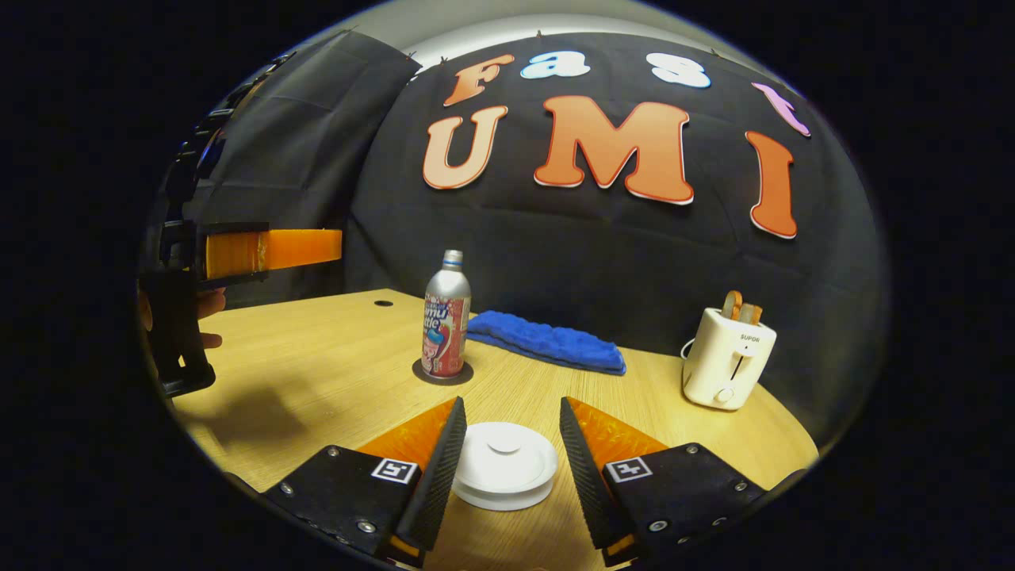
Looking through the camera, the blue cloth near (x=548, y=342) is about 509 mm away.
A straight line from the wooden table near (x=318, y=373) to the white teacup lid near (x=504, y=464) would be 313 mm long.
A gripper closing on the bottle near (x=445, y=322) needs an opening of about 61 mm.
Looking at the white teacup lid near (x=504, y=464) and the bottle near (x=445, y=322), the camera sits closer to the white teacup lid.
